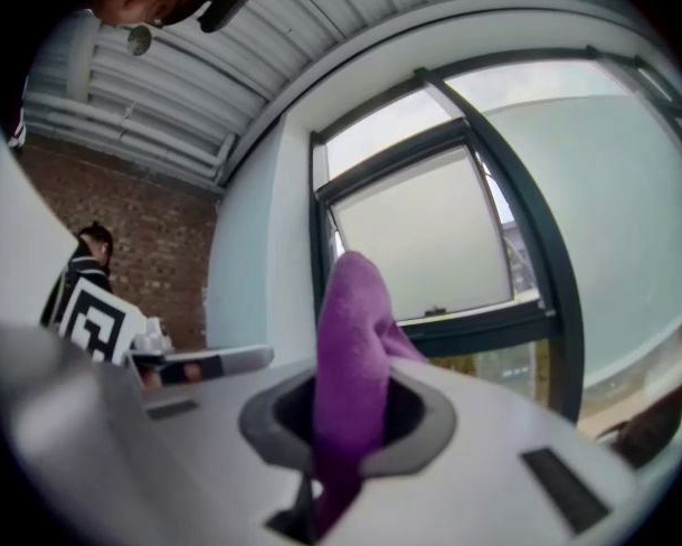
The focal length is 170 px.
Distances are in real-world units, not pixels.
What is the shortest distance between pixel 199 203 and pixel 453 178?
1997 millimetres

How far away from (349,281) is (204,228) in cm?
180.3

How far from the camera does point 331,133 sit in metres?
1.055

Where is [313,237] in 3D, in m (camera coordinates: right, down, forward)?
(-0.140, -0.180, 0.849)

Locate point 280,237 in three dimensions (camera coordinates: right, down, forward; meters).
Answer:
(-0.258, -0.149, 0.688)

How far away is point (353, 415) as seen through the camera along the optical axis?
0.066m

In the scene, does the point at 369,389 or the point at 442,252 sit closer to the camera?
the point at 369,389

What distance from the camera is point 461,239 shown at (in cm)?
64.3

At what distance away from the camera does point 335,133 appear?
3.407ft

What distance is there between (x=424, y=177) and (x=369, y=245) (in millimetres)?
442

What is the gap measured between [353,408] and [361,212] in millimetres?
927

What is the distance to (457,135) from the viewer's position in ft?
1.598

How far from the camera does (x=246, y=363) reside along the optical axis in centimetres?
12.2

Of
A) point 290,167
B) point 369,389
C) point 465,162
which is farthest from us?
point 290,167

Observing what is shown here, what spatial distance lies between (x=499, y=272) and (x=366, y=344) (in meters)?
0.829

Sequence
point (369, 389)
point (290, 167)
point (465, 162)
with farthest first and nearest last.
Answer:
point (290, 167) → point (465, 162) → point (369, 389)

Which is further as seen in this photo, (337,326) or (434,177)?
(434,177)

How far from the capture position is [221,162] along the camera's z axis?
3.706 feet

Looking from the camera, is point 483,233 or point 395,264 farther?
point 395,264

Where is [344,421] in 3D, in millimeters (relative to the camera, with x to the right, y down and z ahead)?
(1, 71, 66)

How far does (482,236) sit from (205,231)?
200.8cm

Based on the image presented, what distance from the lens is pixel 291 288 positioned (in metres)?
0.676

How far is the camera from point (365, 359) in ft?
0.245
